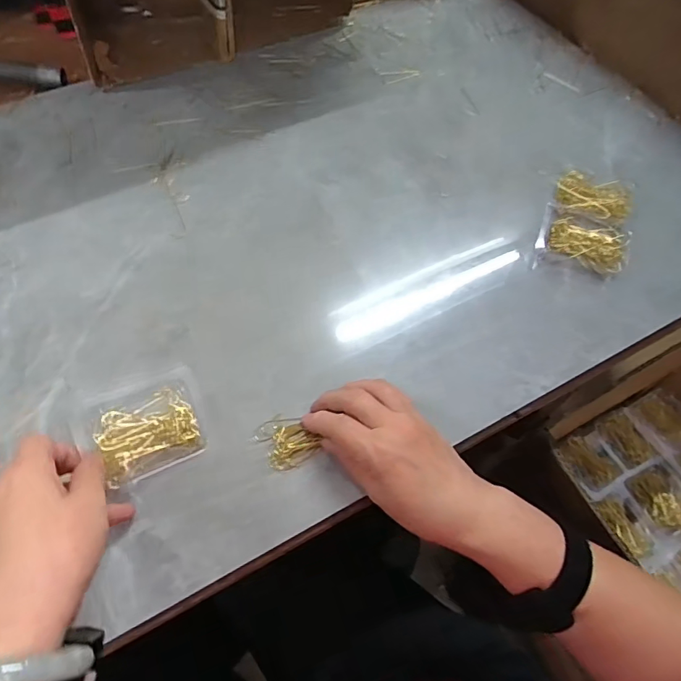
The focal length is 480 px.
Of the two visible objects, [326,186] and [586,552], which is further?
[326,186]

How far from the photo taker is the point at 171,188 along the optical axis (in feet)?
1.705

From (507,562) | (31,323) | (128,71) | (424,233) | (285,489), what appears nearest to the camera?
(507,562)

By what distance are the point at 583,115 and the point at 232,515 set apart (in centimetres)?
62.9

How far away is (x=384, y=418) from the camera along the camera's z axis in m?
0.346

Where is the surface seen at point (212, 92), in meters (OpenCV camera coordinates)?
(-0.162, -0.314, 0.611)

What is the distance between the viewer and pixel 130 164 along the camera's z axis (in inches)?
21.13

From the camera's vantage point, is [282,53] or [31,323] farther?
[282,53]

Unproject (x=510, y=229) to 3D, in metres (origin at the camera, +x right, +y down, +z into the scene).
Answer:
(0.173, -0.113, 0.491)

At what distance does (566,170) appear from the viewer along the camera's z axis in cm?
52.4

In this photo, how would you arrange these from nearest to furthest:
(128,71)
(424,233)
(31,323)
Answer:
(31,323), (424,233), (128,71)

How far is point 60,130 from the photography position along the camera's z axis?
564 mm

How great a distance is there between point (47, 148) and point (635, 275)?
65.1cm

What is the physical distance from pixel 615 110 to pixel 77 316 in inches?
26.72

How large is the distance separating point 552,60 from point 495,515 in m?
0.649

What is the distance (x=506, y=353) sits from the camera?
0.428 m

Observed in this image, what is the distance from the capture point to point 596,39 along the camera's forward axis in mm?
756

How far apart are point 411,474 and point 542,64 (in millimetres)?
632

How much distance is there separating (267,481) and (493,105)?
1.772ft

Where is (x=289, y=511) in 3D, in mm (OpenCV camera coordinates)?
(-38, 126, 355)

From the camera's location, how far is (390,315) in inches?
17.53

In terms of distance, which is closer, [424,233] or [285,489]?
[285,489]

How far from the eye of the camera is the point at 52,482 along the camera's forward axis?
0.273 meters
